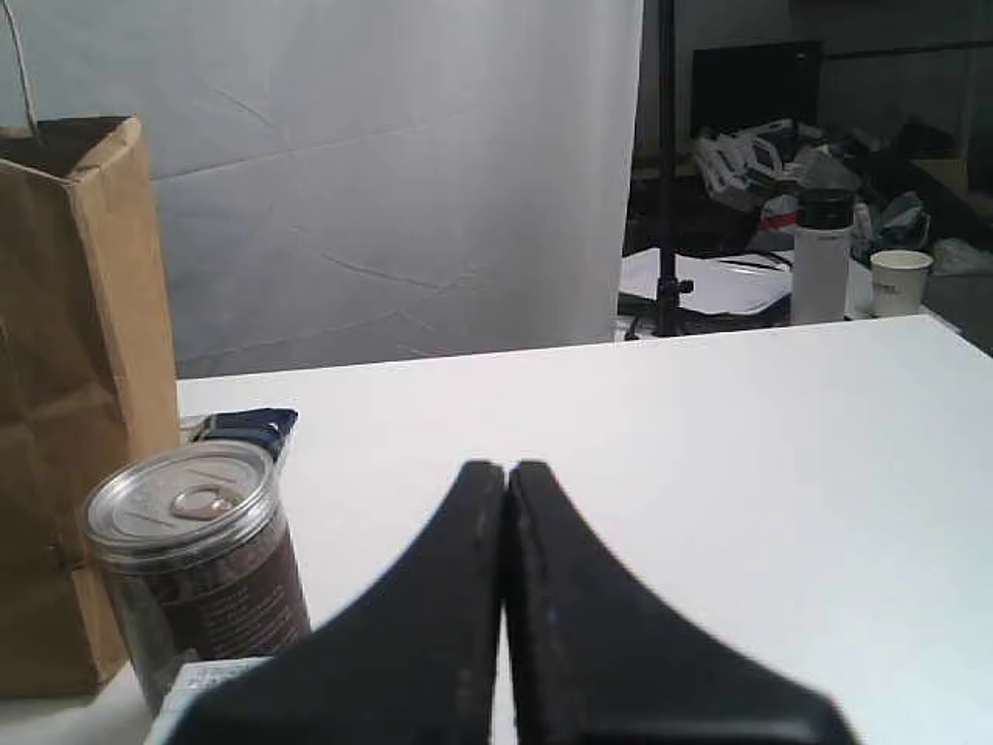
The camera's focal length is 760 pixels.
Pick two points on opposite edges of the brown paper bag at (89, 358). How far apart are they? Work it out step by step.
Physical span ≈ 31.2 cm
Edge pixels: (89, 118), (89, 696)
Apparent span = 696 - 118 = 578 px
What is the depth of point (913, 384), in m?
0.587
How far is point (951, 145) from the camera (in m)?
3.045
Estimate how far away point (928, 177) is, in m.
2.978
